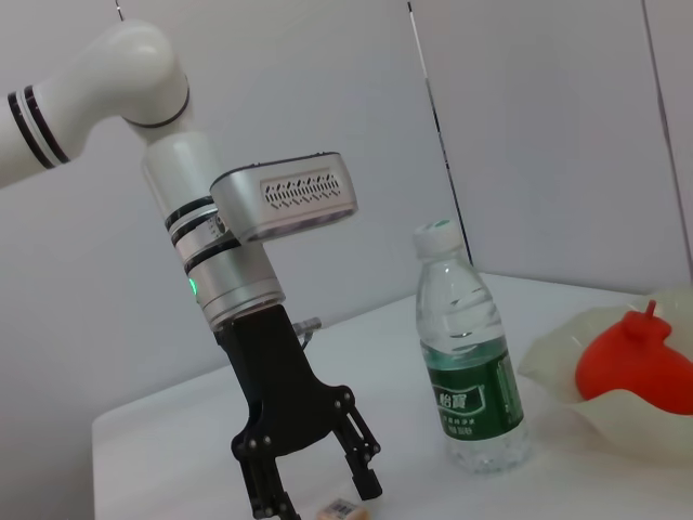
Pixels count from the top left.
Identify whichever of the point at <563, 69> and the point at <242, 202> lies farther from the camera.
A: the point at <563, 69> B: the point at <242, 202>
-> A
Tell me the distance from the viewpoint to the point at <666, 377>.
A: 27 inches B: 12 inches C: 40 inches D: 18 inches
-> D
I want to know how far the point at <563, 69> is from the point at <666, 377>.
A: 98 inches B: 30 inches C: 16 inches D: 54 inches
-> C
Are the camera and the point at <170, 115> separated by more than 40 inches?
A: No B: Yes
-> A
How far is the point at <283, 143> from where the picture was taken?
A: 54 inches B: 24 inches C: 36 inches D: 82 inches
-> C
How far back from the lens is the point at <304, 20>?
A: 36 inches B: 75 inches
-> A
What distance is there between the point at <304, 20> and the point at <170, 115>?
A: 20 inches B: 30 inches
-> A
